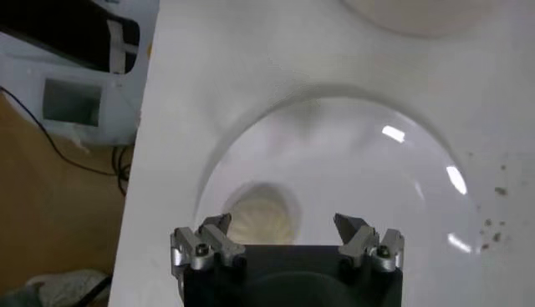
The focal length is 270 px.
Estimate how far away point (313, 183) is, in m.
0.322
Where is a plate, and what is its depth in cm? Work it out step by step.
Location: (355, 162)
Edge pixels: (233, 142), (479, 239)
Size in the image = sqrt((479 - 233)**2 + (239 - 142)**2) = 264 px
Actual size ~ 30.8 cm
Depth = focal length * actual size / size in the image = 270 * 30.8 / 264 = 31.5 cm
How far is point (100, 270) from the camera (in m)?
1.013
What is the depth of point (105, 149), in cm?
97.5
